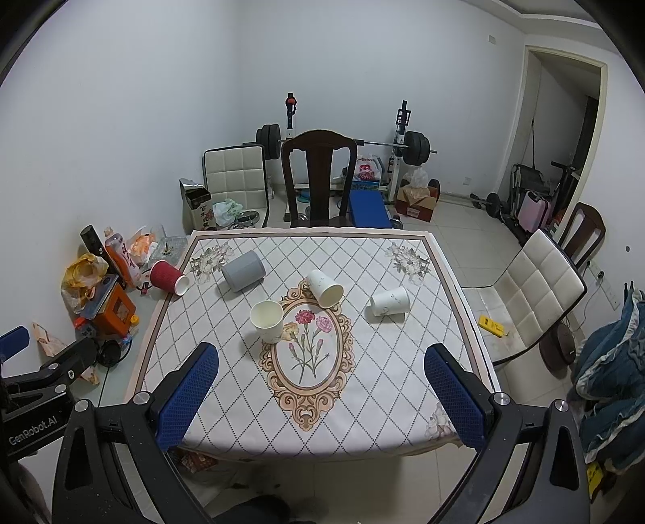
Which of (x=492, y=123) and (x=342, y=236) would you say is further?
(x=492, y=123)

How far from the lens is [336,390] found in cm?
48.2

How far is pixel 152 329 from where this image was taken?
0.56 m

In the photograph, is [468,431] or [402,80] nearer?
[468,431]

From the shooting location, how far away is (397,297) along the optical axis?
0.58m

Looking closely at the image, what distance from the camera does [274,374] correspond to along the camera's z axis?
19.90 inches

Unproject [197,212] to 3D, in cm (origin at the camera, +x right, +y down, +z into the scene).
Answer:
(-64.4, -32.4, 116.6)

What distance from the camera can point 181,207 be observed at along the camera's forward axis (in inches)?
46.02

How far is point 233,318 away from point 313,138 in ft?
3.46

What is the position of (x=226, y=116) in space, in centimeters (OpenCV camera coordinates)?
(-73.9, -123.6, 157.0)

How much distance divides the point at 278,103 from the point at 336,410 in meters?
2.35

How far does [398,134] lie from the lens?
6.247 feet

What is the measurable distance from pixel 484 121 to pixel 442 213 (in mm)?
1238

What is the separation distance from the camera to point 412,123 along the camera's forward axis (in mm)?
2031

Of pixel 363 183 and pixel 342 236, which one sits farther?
pixel 363 183

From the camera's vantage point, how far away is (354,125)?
6.757 feet

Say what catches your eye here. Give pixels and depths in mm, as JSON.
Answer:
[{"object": "patterned tablecloth", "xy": [363, 403], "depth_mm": 462}, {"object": "red ribbed cup", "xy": [169, 277], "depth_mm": 611}, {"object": "white padded chair", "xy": [532, 290], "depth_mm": 819}, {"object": "grey cup", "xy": [243, 270], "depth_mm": 630}]

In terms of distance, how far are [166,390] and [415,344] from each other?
581 millimetres
